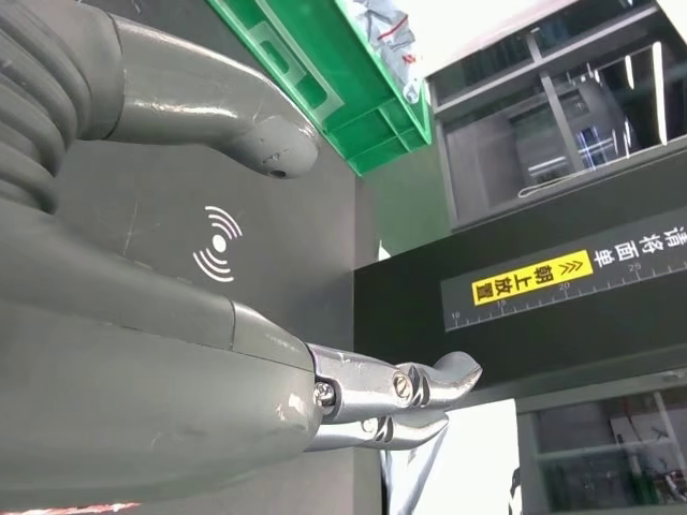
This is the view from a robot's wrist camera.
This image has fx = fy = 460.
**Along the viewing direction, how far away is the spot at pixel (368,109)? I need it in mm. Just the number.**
465

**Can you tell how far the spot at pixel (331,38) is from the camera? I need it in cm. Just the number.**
43

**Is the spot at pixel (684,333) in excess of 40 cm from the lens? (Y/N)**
N

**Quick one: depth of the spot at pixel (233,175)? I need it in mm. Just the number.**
319

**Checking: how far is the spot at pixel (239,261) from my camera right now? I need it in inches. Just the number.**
12

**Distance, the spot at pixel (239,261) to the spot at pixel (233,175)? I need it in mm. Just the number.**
64

